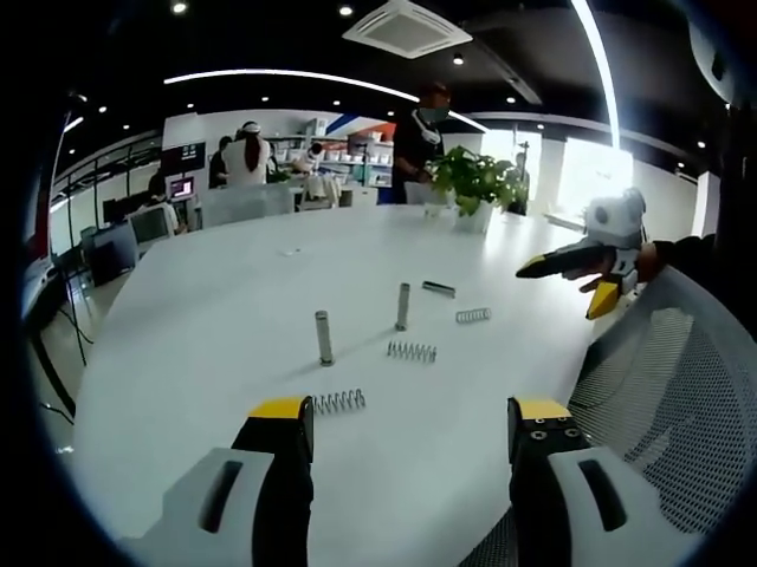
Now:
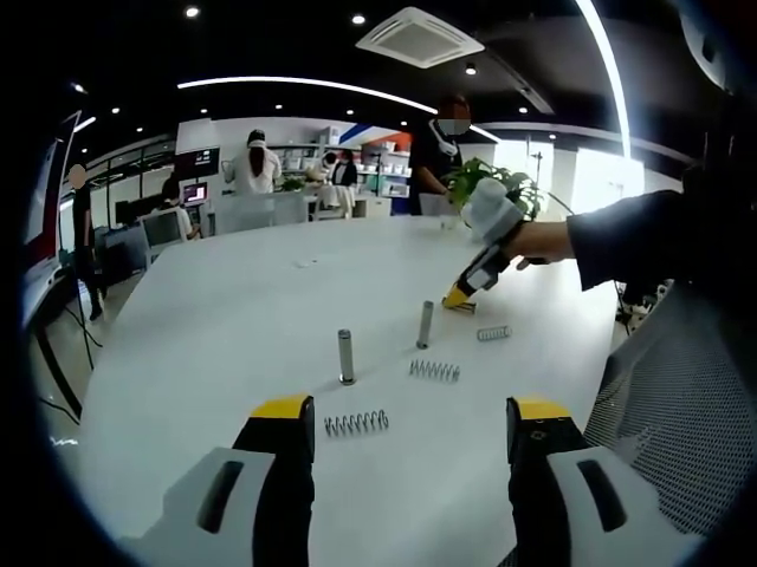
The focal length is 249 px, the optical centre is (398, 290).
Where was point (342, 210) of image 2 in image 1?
[328, 201]
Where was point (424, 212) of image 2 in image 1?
[408, 200]
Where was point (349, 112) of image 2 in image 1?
[336, 103]
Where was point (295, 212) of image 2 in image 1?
[280, 203]
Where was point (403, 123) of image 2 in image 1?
[390, 113]
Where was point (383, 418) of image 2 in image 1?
[360, 397]
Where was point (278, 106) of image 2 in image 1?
[265, 99]
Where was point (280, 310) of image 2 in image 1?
[264, 297]
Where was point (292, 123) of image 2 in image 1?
[279, 115]
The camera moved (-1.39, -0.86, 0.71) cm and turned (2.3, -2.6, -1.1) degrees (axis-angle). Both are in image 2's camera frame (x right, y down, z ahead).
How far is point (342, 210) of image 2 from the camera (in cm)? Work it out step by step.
Match in image 1: (328, 201)
Lens distortion: small
With the camera's turn undone = (328, 201) rotated by (-2.3, 2.6, 1.1) degrees = (342, 212)
Parallax in y = 212 - 210 = 2 px, too small to triangulate
Depth ≈ 244.4 cm
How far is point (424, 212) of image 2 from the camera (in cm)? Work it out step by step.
Match in image 1: (408, 200)
Lens distortion: small
With the camera's turn undone = (408, 200) rotated by (-2.3, 2.6, 1.1) degrees = (421, 211)
Parallax in x = 421 - 424 = -3 px, too small to triangulate
Depth ≈ 149.4 cm
